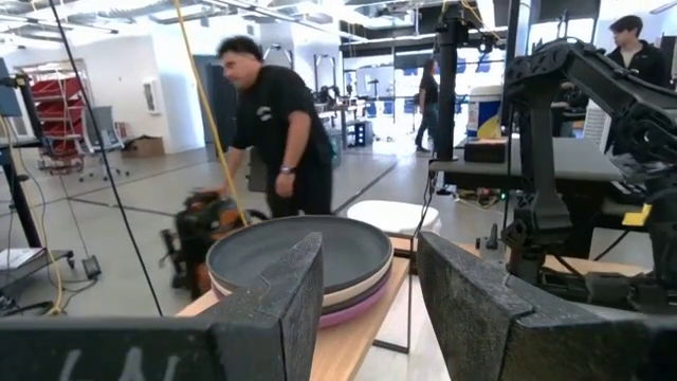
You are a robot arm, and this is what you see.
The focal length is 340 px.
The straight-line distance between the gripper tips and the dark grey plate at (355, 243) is 29 centimeters.
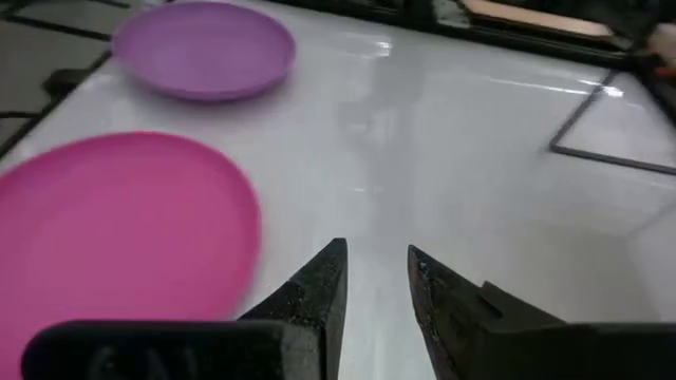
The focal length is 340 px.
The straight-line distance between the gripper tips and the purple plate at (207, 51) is 39 centimeters.
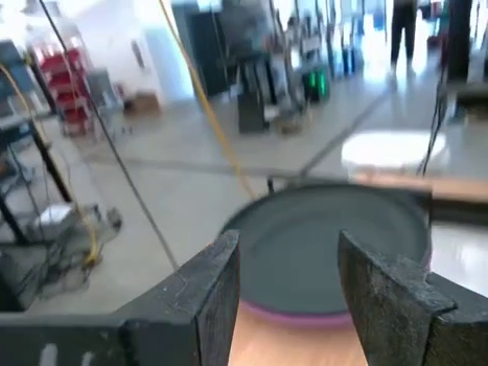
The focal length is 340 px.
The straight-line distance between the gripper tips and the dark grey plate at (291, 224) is 23 centimeters.
